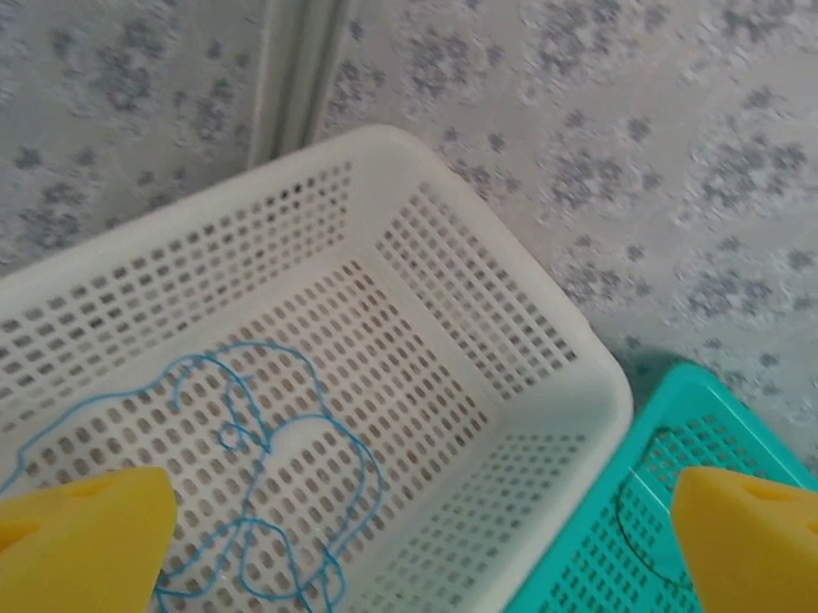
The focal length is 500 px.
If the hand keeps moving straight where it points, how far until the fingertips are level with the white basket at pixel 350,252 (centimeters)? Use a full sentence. In the pointing direction, the distance still to close between the jaws and the white basket at pixel 350,252 is 32.2 centimeters.
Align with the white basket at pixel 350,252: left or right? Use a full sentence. To line up with the white basket at pixel 350,252, the gripper must shift left.
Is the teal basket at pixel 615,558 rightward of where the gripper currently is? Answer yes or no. yes
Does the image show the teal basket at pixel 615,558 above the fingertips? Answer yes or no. No.
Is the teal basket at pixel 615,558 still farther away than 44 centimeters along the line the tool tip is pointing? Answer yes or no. no
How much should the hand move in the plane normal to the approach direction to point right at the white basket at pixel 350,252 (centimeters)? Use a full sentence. In the end effector's frame, pointing the fingers straight at the white basket at pixel 350,252 calls for a shift of 5.8 centimeters left and 6.5 centimeters down.
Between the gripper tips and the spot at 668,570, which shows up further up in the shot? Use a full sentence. The gripper tips are further up in the shot.
